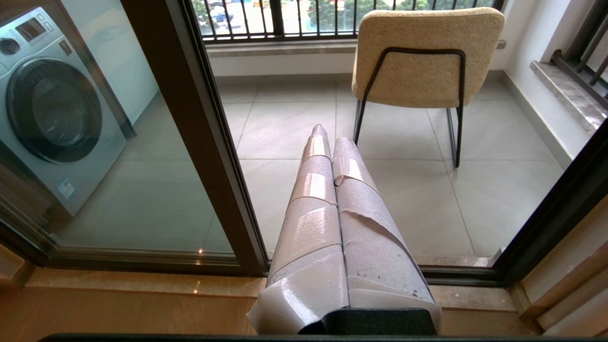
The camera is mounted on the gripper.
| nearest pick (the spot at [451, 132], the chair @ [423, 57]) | The chair @ [423, 57] |
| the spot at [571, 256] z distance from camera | 0.84 metres |
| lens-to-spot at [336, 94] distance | 2.18 metres |
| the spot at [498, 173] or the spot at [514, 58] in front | The spot at [498, 173] |
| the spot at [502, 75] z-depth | 2.22 metres |
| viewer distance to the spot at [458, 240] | 1.35 metres |
